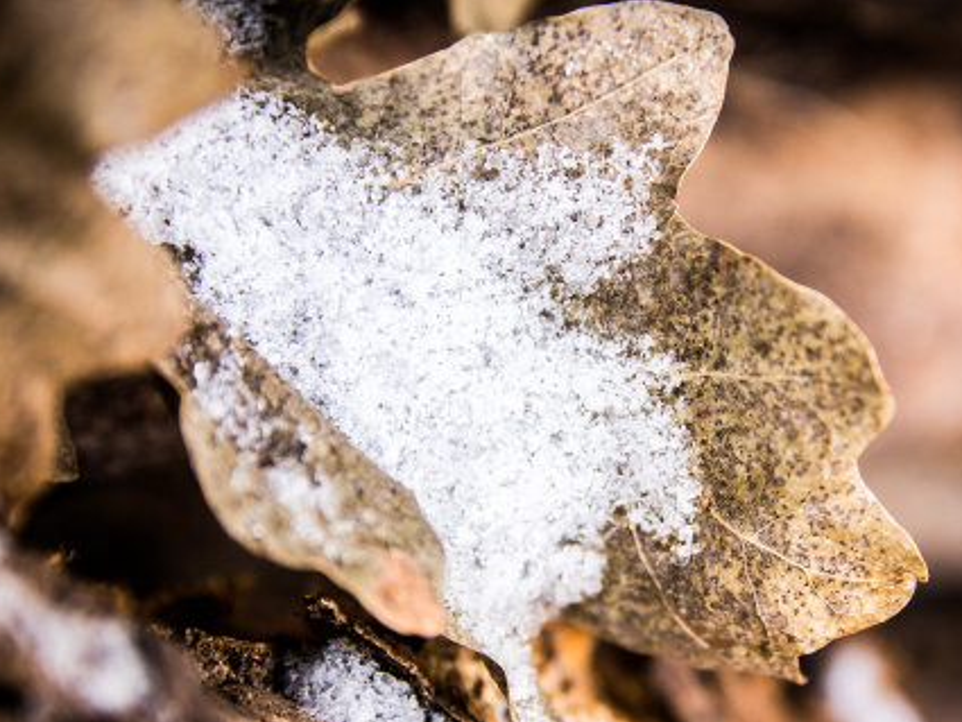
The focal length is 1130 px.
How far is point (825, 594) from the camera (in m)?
0.074
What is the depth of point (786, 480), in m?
0.074
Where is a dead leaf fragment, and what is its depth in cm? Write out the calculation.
Position in the image: (548, 342)
Opposite edges: (256, 84), (874, 621)
Span in pixels = √((874 − 256)² + (621 − 84)²) = 819 px
True span ≈ 5.5 cm
Depth = focal length × true span / span in pixels = 1130 × 5.5 / 819 = 7.6 cm
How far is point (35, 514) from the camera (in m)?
0.084
